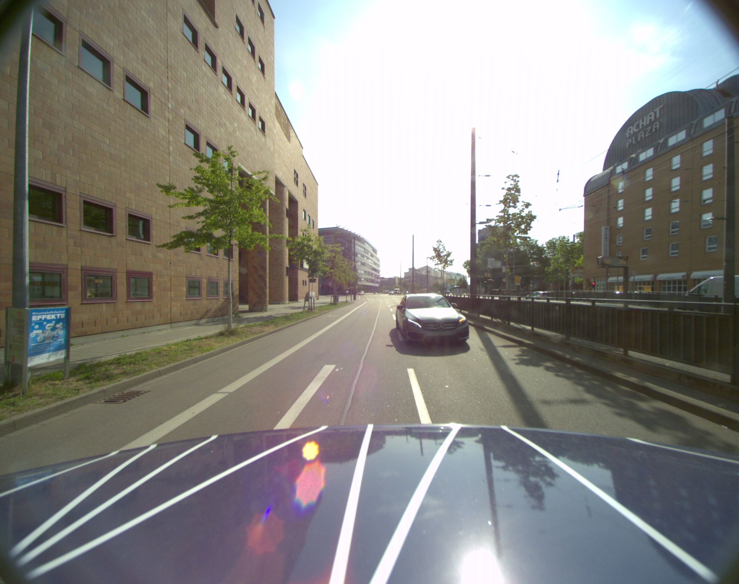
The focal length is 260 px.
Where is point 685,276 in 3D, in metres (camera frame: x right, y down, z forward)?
(38.50, -2.29, 31.79)

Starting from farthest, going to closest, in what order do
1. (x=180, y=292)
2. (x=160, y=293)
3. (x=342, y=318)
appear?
(x=342, y=318), (x=180, y=292), (x=160, y=293)

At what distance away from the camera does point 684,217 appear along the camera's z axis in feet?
105

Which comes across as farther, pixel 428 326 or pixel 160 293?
pixel 160 293

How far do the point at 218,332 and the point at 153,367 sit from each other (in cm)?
422

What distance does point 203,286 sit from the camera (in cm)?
1169

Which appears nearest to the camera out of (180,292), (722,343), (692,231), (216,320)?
(722,343)

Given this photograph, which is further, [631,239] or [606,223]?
[606,223]

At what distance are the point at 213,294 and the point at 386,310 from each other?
12.3 meters

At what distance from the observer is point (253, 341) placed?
29.2 feet

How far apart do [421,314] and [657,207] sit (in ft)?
156

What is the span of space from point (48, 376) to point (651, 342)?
10700mm

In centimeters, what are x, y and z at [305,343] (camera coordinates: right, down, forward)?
(-220, 163, 874)

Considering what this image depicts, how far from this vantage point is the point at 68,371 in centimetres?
528

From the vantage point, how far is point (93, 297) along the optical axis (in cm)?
753

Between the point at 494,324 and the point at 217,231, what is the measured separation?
10.4 metres

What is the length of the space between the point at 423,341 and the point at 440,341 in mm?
533

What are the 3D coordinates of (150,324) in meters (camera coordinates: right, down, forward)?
(-7.76, 1.04, 9.12)

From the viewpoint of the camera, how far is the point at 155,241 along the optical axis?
30.6 ft

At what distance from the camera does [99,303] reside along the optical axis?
7.54 metres

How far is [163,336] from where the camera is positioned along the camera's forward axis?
30.3 ft

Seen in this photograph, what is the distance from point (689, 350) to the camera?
3.51 metres

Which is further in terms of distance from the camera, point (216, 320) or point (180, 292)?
point (216, 320)
